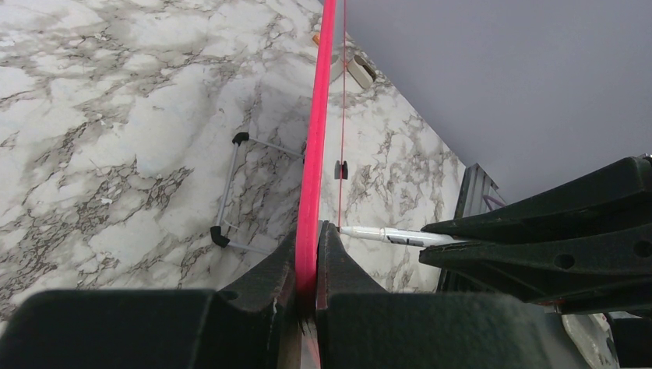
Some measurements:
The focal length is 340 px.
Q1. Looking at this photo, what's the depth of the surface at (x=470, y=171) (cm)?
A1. 82 centimetres

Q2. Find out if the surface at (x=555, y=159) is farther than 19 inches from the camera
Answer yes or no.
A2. yes

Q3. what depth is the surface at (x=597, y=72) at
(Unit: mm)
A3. 644 millimetres

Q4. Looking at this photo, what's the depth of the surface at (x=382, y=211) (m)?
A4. 0.55 metres

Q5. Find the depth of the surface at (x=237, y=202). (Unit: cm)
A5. 39 centimetres

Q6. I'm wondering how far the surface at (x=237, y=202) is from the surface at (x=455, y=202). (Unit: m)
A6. 0.50 metres

